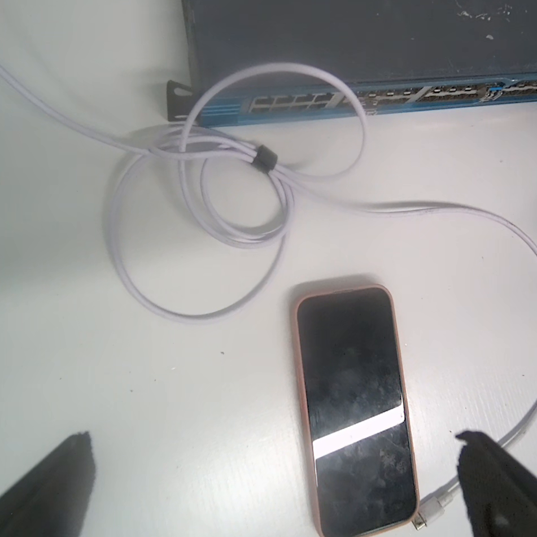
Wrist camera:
Measure the width of the phone at (x=360, y=452) from the image.
around 2.8 inches

depth of the phone at (x=360, y=452)
around 9.9 inches

